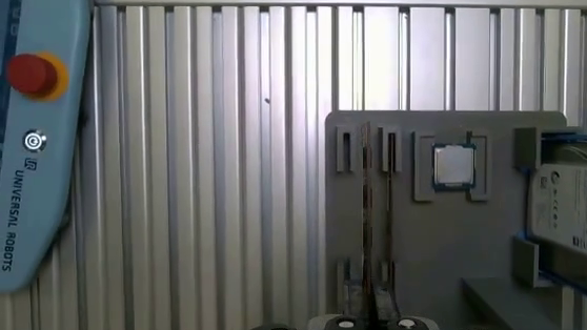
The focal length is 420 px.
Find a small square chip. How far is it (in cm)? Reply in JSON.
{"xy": [452, 163], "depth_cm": 33.8}
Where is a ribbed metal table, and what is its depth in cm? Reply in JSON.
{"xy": [211, 171], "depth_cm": 35.3}
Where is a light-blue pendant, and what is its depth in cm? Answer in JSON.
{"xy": [32, 118], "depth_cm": 31.4}
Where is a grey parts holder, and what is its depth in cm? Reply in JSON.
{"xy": [442, 244], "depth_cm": 35.2}
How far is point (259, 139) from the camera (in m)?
0.35
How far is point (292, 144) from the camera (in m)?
0.35
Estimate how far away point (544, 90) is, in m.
0.36
